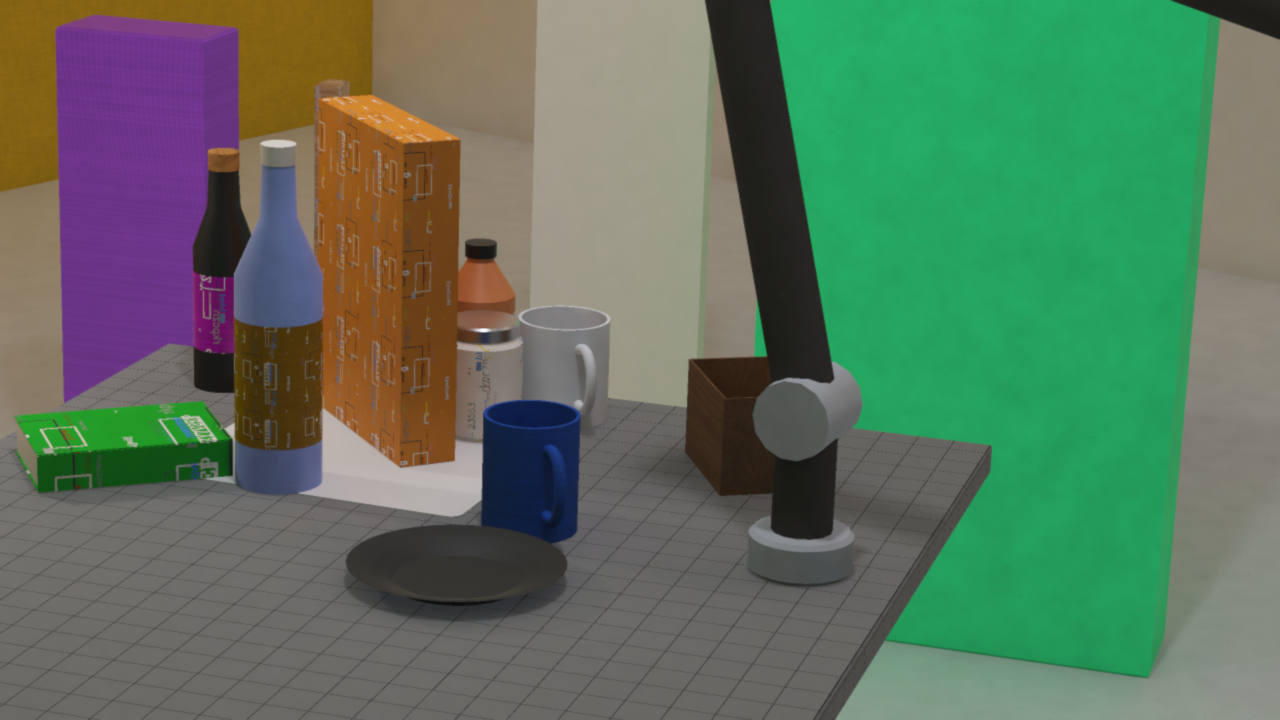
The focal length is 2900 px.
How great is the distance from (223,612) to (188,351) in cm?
72.3

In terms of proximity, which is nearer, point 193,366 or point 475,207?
point 193,366

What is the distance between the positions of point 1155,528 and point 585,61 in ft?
3.395

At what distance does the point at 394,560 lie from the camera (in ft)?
7.673

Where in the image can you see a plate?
[456,564]

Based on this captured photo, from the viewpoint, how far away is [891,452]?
2.679 m

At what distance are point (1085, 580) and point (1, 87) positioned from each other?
10.342ft

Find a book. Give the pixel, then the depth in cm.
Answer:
(123,446), 250.7 cm

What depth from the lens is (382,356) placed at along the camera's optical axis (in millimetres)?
2594

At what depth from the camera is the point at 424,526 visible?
239.0cm

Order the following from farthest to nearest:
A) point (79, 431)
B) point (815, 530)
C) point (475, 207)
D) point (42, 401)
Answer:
point (475, 207) → point (42, 401) → point (79, 431) → point (815, 530)

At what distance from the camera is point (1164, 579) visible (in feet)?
12.472

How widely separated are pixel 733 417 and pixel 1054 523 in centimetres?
130.2

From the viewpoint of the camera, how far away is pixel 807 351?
2.300 m

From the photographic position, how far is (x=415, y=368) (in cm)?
256.3

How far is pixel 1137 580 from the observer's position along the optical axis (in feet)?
12.210

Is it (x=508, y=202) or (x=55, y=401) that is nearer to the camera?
(x=55, y=401)

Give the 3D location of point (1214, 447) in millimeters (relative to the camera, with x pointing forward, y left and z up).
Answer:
(4717, -935, -142)

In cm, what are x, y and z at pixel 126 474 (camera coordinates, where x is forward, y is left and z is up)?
(251.0, 44.5, -9.9)
